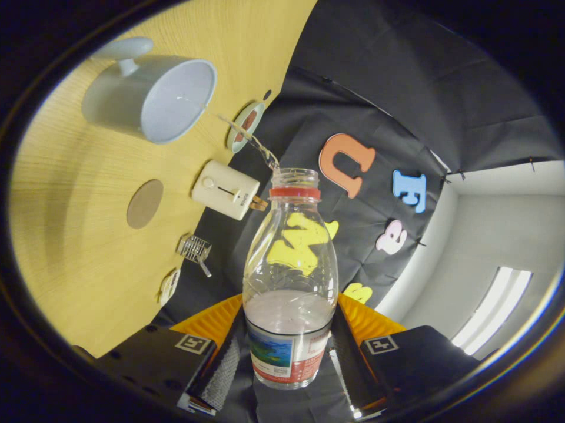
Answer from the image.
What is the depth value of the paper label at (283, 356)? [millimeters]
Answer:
86 millimeters
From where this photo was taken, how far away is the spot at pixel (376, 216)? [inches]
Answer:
40.5 inches
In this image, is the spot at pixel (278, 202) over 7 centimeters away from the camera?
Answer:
Yes
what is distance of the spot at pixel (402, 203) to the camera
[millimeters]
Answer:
1064 millimeters
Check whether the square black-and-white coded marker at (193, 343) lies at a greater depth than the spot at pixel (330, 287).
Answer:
No
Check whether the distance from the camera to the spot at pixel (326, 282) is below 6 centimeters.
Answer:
No
